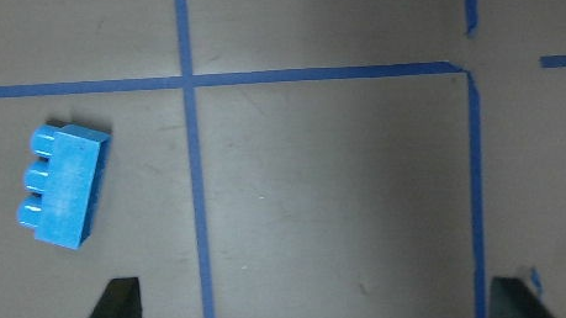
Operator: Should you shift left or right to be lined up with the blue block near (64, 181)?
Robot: It's left for the blue block near (64, 181).
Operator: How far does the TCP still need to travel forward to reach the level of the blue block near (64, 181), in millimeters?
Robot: About 308 millimeters, forward only.
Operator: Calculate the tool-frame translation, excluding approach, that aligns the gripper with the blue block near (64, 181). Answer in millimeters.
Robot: Go 189 millimeters to the left and 60 millimeters down.
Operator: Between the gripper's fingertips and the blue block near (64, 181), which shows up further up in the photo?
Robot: In the photo, the blue block near (64, 181) appears further up.
